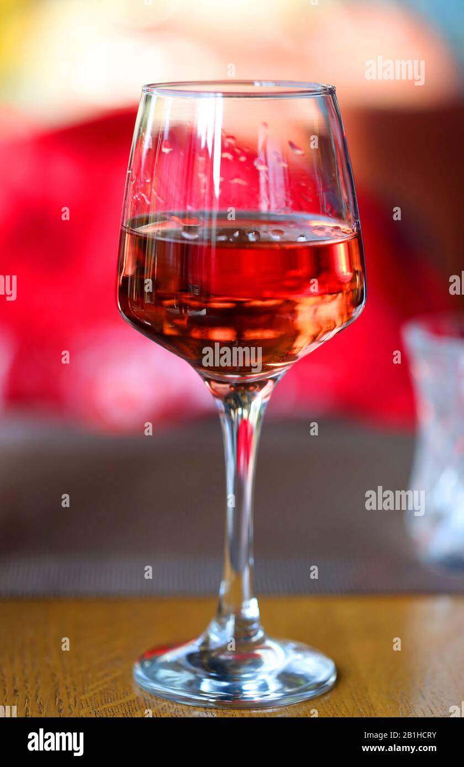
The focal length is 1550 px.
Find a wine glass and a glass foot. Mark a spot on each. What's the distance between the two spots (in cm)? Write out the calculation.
Wine glass: at (238, 320), depth: about 47.7 cm
Glass foot: at (235, 674), depth: about 50.5 cm
Difference in the image plane: about 11.4 cm
Depth difference = 50.5 - 47.7 = 2.8 cm
Total distance = sqrt(difference in the image plane^2 + depth difference^2) = sqrt(11.4^2 + 2.8^2) = 11.7 cm
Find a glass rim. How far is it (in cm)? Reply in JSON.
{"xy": [237, 90], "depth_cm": 47.8}
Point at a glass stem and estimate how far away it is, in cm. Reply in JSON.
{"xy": [239, 511], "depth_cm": 51.3}
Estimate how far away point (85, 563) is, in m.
0.617
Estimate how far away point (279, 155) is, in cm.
47.9
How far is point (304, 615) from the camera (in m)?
0.575
